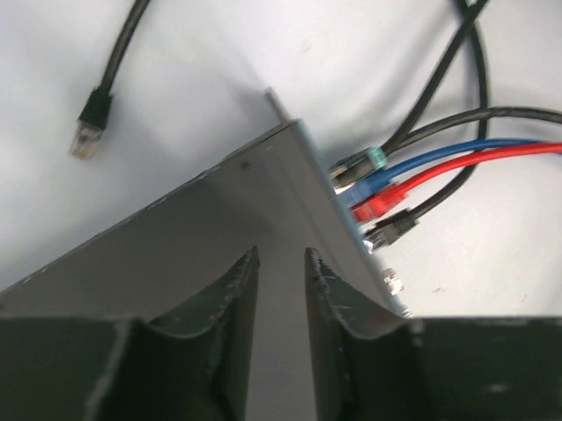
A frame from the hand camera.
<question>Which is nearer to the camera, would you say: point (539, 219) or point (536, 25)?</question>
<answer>point (536, 25)</answer>
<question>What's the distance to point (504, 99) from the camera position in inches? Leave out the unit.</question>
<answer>8.3</answer>
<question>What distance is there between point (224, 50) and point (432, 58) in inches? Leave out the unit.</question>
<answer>4.9</answer>
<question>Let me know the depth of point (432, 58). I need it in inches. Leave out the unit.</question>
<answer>8.0</answer>
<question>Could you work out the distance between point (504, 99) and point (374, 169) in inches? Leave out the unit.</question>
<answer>4.1</answer>
